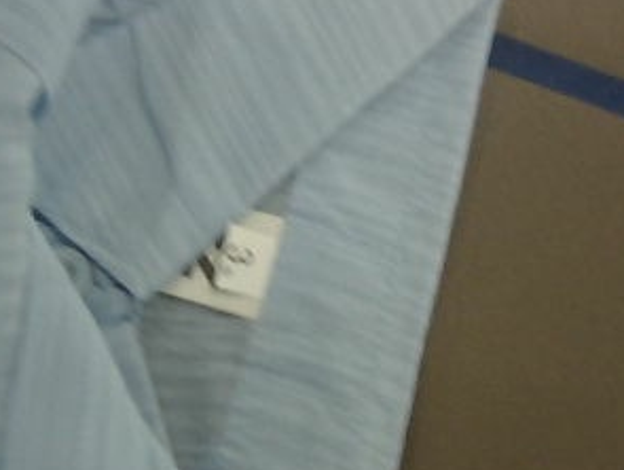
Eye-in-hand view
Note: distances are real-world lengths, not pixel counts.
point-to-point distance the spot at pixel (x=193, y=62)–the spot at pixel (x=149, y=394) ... 0.08 m
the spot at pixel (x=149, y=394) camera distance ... 0.22 m
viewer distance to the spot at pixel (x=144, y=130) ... 0.23 m
